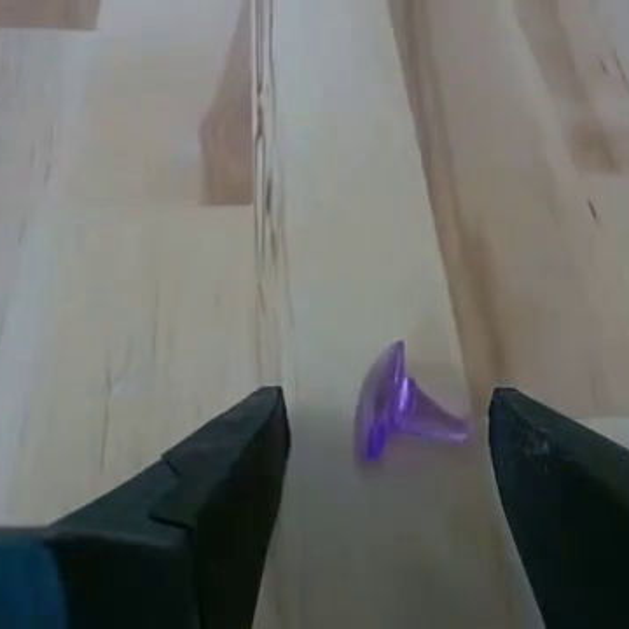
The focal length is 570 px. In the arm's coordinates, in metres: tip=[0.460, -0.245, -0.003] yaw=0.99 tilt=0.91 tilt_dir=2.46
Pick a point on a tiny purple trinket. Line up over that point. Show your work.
Tiny purple trinket: at (400, 411)
Where the gripper would land: (391, 420)
Error right in the image ≈ 0.002 m
Error up in the image ≈ 0.002 m
Image right, in the arm's axes = (cos(yaw), sin(yaw)) = (cos(0.99), sin(0.99)) = (0.549, 0.836)
Image up, in the arm's axes = (-sin(yaw), cos(yaw)) = (-0.836, 0.549)
Move = error right × image right + error up × image up = 0.002 × (0.549, 0.836) + 0.002 × (-0.836, 0.549) = (-0.001, 0.003) m
Goal = tip + move = (0.460, -0.245) + (-0.001, 0.003) = (0.459, -0.242) m
Length of the move = √((-0.001)² + 0.003²) = 0.003 m
Lined up before the move (within 0.02 m)? 0.003 < 0.02, so yes
